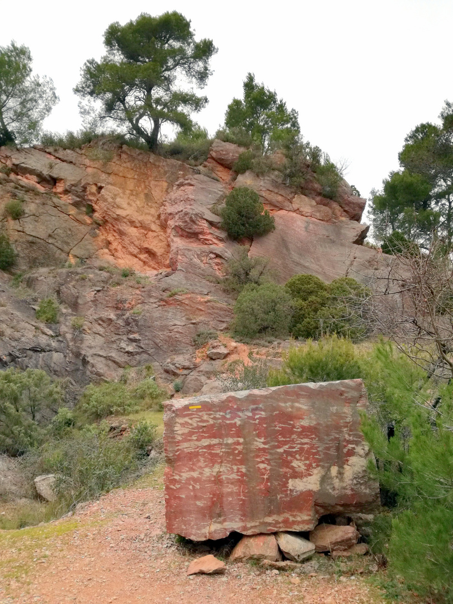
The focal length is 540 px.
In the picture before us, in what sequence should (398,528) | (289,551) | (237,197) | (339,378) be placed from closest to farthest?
1. (398,528)
2. (289,551)
3. (339,378)
4. (237,197)

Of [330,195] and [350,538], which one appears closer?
[350,538]

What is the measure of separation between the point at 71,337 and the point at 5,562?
11188mm

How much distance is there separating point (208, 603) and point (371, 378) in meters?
3.69

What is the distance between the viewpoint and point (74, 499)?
7.56 metres

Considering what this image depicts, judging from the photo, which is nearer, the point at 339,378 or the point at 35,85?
the point at 339,378

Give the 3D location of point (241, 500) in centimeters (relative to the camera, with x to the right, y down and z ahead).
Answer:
(15, 199, 543)

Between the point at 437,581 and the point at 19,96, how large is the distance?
25.4 m

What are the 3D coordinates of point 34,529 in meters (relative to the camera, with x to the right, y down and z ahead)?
(-2.28, 2.70, 6.42)

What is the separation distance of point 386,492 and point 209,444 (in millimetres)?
2166

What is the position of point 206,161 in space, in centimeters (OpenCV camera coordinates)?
(-88, -624, 2409)

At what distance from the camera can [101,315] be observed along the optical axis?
1739 centimetres

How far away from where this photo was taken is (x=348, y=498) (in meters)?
5.39

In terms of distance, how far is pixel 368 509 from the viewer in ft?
18.0

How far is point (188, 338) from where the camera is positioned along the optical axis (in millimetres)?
16828

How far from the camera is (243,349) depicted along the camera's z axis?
15.8 meters

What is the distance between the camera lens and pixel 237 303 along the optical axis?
17.5m

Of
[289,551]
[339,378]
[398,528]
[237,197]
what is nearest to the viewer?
[398,528]

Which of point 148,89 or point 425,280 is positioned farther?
point 148,89

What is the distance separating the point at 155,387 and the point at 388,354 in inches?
369

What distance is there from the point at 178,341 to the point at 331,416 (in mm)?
11523

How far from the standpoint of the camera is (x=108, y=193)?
2231cm

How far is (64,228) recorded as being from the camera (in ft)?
69.9
